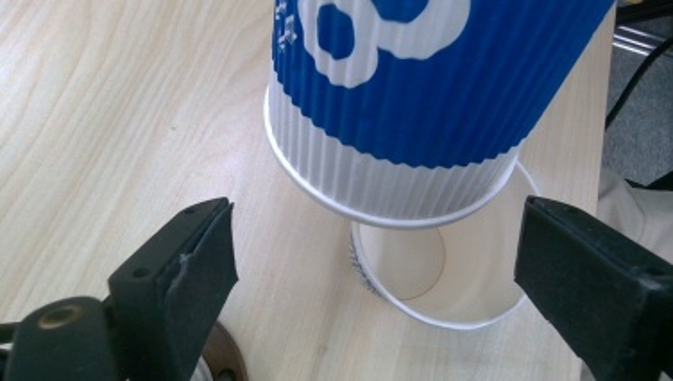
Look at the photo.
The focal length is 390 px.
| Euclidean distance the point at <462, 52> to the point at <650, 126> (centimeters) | 141.4 |
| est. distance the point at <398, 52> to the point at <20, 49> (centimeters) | 28.9 |
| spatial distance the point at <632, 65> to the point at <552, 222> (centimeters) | 145.6 |
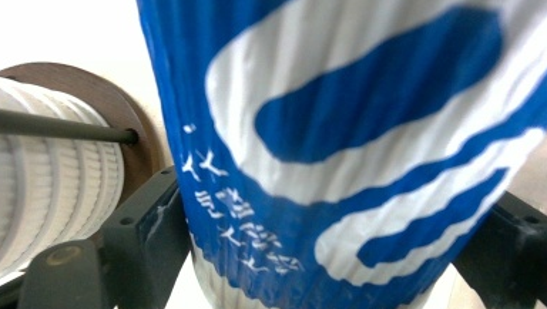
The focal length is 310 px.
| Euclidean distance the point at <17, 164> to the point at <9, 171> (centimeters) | 0.3 |
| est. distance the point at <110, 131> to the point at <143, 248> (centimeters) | 8.7 |
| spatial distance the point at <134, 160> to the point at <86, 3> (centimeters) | 9.0 |
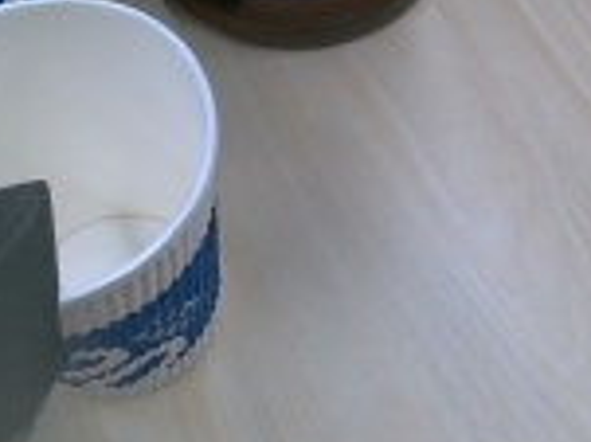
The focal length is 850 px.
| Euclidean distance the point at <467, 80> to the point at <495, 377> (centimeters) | 10.5 |
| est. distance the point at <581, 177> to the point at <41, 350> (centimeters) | 21.5 |
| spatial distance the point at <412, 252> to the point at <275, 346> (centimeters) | 5.1 |
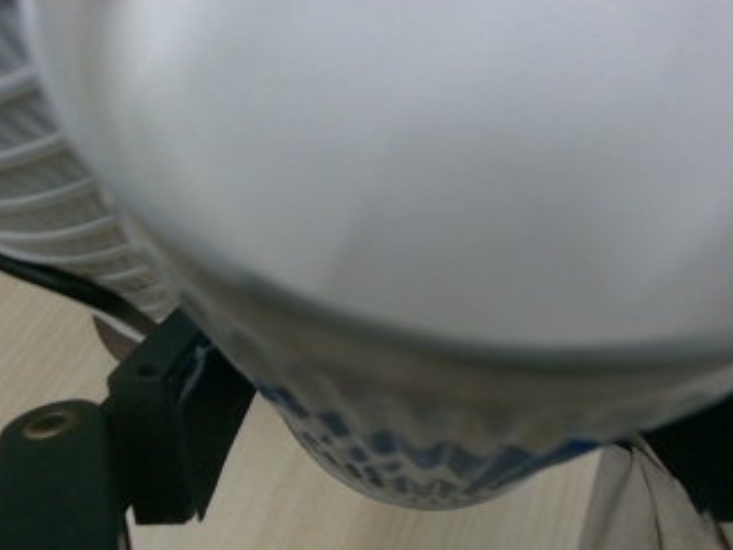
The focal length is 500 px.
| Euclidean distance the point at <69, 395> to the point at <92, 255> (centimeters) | 17.2 |
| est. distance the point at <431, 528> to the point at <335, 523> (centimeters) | 4.7 |
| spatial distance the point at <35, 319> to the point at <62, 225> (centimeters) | 20.3 |
